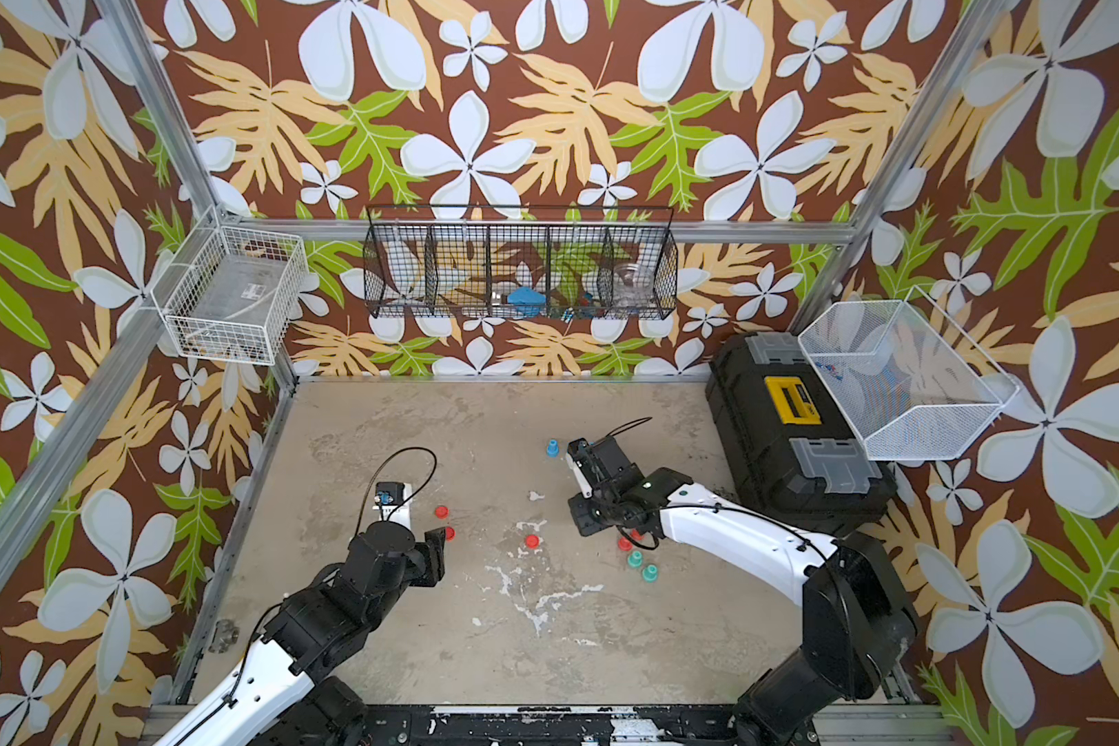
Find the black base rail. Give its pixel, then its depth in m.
(704, 736), 0.757 m
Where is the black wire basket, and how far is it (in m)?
(526, 263), 1.021 m
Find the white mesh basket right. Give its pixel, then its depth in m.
(910, 386), 0.835 m
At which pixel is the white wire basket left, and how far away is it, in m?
(222, 292), 0.875 m
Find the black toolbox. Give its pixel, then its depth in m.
(783, 438), 0.897 m
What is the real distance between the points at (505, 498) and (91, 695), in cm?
68.8
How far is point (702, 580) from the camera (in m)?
0.92
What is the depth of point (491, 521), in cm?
99.7
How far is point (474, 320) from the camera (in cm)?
114.5
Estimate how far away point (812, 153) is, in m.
0.86
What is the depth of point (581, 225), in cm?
92.9
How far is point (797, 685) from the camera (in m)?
0.56
